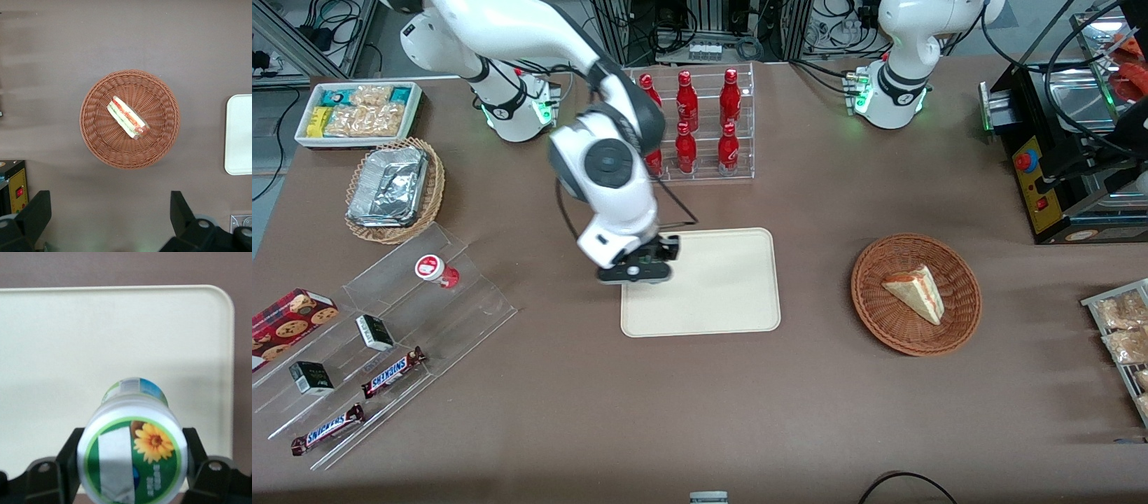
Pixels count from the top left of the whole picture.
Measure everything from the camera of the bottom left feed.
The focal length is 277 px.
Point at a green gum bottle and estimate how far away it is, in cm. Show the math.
Pixel: (132, 455)
Endpoints: (88, 422), (184, 480)
Span in the image = sqrt((184 - 88)^2 + (480 - 422)^2) = 112 px
Real span ≈ 5.3 cm
Depth = focal length * real span / span in the image = 277 * 5.3 / 112 = 13.1 cm
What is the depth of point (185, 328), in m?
0.349
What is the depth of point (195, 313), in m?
0.347
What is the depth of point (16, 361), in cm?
35.5
